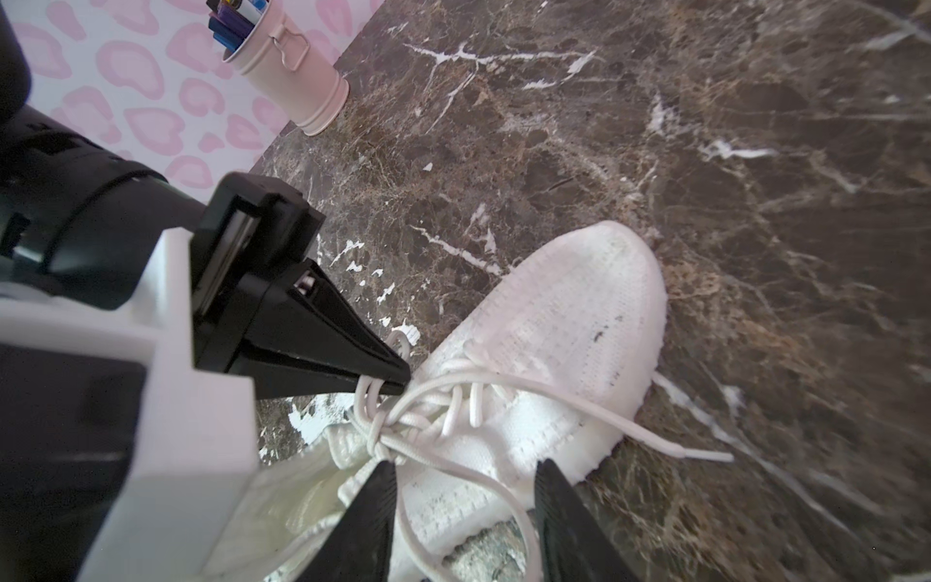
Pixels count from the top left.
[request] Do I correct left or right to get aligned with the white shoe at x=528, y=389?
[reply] Right
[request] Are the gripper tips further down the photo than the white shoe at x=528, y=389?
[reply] Yes
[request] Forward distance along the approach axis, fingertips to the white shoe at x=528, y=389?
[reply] 0.045 m
